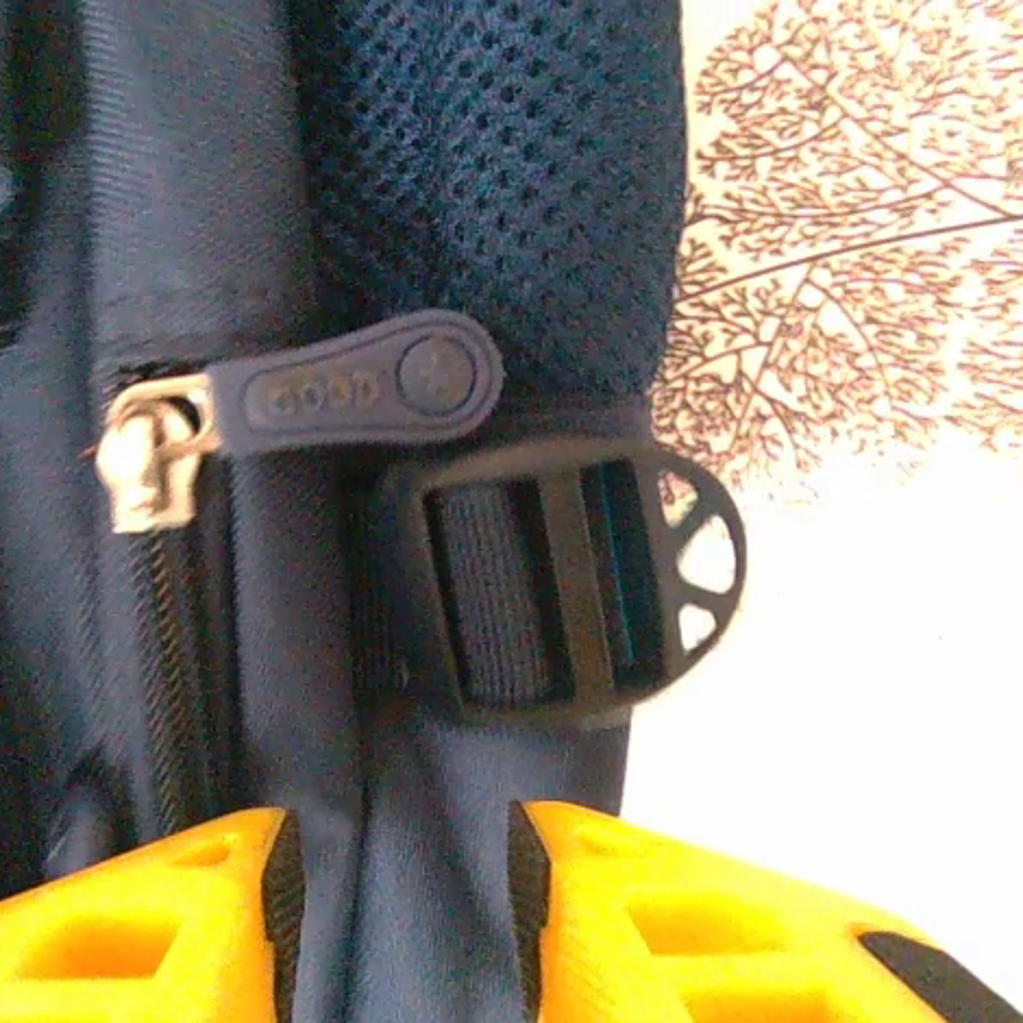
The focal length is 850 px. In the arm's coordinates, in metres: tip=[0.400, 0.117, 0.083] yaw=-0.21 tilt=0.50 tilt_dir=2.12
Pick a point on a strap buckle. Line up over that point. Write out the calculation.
Strap buckle: at (545, 477)
Spot straight below the gripper: (460, 773)
Offset right in the picture ≈ 0.014 m
Offset up in the picture ≈ 0.040 m
Picture right, in the arm's axes = (cos(yaw), sin(yaw)) = (cos(-0.21), sin(-0.21)) = (0.978, -0.208)
Picture up, in the arm's axes = (-sin(yaw), cos(yaw)) = (0.208, 0.978)
Move = offset right × picture right + offset up × picture up = 0.014 × (0.978, -0.208) + 0.040 × (0.208, 0.978) = (0.022, 0.036) m
New position = tip + move = (0.400, 0.117) + (0.022, 0.036) = (0.422, 0.153) m
Length of the move = √(0.022² + 0.036²) = 0.042 m
Lined up before moving (within 0.02 m)? 0.042 ≥ 0.02, so no
